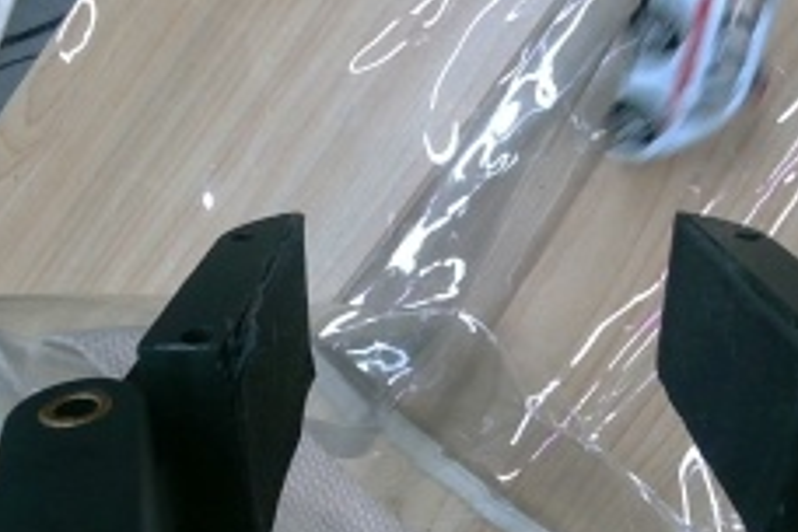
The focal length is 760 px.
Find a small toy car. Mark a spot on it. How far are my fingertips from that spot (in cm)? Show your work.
Where the fingertips would meet: pixel (478, 268), depth ≈ 10.8 cm
Small toy car: pixel (705, 15), depth ≈ 24.0 cm
Forward = object depth − fingertip depth = 24.0 − 10.8 = 13.2 cm
Right of the fingertips ≈ 7.8 cm
Down from the fingertips ≈ -8.6 cm
Distance = √(forward² + right² + down²) = √(13.2² + 7.8² + (-8.6)²) = 17.6 cm
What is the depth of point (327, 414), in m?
0.286
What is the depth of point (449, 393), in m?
0.275
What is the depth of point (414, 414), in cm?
27.6
